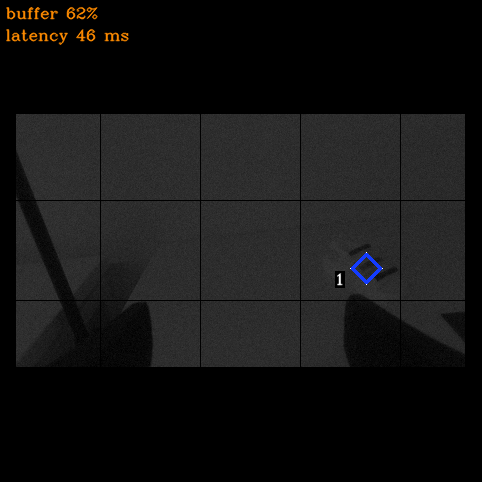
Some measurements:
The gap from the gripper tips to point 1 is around 33.6cm.
